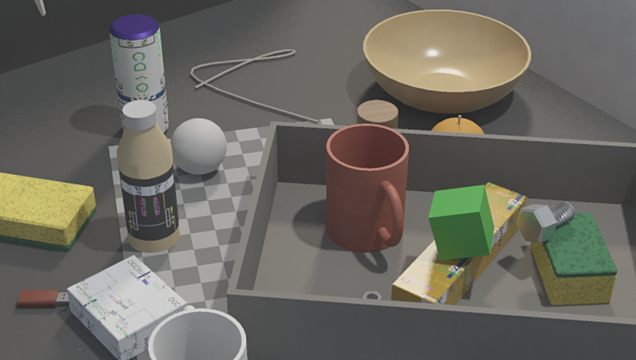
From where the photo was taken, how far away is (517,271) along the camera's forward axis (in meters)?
0.98

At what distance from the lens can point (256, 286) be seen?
3.168 ft

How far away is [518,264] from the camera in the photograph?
99.2cm

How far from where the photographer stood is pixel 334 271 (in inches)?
38.69

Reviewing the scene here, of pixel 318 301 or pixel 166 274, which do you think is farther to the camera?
pixel 166 274

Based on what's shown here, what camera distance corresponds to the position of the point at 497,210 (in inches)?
39.39

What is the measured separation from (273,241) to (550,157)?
0.952 ft

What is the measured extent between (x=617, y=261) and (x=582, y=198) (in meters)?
0.10

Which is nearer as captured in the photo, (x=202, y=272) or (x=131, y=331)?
(x=131, y=331)

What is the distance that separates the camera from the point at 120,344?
2.877 feet

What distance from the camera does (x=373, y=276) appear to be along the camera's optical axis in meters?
0.98

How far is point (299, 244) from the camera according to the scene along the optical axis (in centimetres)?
101.5

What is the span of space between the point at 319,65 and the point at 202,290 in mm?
431

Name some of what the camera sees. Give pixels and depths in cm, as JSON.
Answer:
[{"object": "mug", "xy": [366, 190], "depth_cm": 96.0}, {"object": "cube", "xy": [462, 223], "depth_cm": 90.9}]

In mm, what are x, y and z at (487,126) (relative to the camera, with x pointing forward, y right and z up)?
(1192, 195, 62)

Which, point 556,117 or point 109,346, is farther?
point 556,117

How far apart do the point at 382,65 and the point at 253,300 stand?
0.49 metres

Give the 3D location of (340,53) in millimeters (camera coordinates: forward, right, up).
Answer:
(1326, 28, 162)
